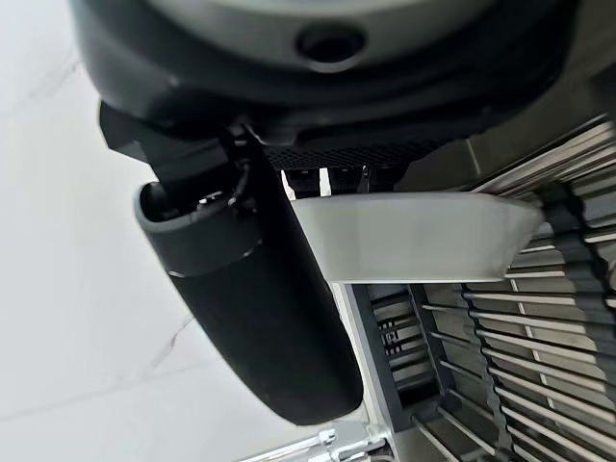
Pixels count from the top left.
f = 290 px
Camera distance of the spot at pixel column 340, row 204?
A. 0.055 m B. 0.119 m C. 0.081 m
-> B
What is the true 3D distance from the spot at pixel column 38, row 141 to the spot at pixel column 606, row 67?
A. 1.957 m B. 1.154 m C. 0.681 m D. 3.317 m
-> C
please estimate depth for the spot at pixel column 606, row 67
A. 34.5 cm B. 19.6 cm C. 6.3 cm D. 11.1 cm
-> D
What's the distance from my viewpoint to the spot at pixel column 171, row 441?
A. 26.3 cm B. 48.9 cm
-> B
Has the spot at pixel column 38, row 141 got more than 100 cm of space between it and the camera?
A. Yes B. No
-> B
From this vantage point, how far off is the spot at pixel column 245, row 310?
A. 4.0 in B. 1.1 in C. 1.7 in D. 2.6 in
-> D
